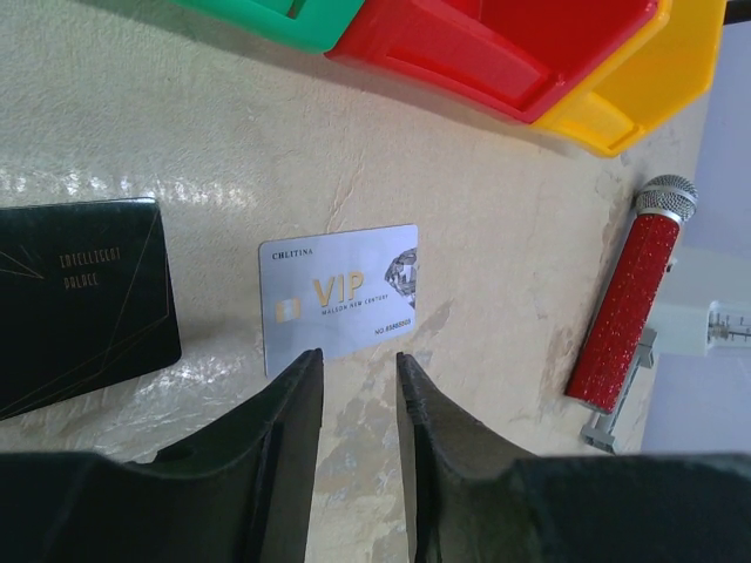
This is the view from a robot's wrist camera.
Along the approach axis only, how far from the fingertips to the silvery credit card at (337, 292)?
Approximately 1.8 in.

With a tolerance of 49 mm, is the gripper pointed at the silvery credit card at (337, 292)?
yep

